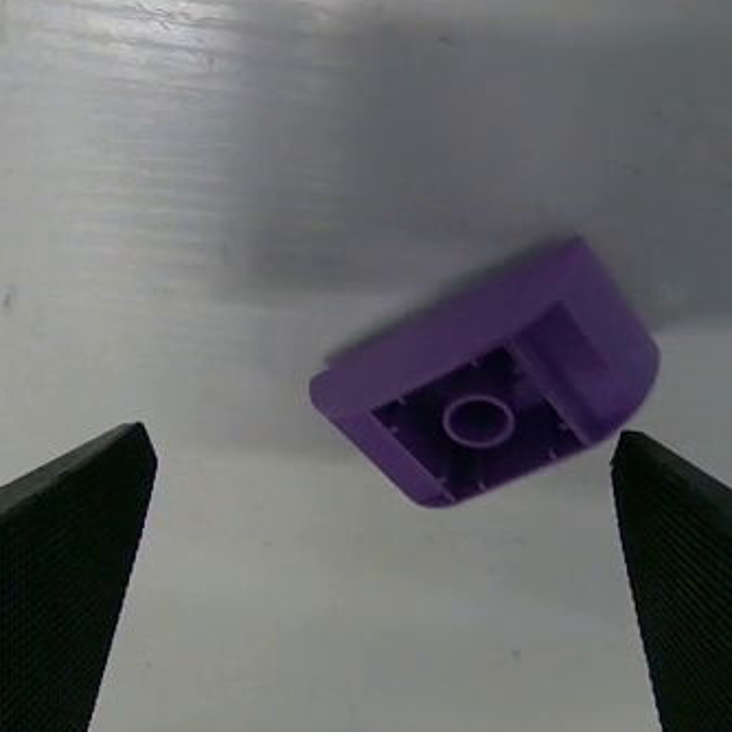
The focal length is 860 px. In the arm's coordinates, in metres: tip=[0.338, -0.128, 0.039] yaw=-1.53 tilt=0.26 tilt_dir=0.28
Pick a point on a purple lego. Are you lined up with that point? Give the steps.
Purple lego: pixel (535, 362)
Where the gripper would land: (386, 397)
Error right in the picture ~ 0.027 m
Error up in the picture ~ 0.012 m
Picture right, in the arm's axes = (cos(yaw), sin(yaw)) = (cos(-1.53), sin(-1.53)) = (0.041, -0.999)
Picture up, in the arm's axes = (-sin(yaw), cos(yaw)) = (0.999, 0.041)
Move = error right * picture right + error up * picture up = 0.027 * (0.041, -0.999) + 0.012 * (0.999, 0.041) = (0.013, -0.026) m
Goal = tip + move = (0.338, -0.128) + (0.013, -0.026) = (0.351, -0.154) m
Length of the move = sqrt(0.013**2 + (-0.026)**2) = 0.029 m
Lined up (within 0.02 m)? 0.029 >= 0.02, so no
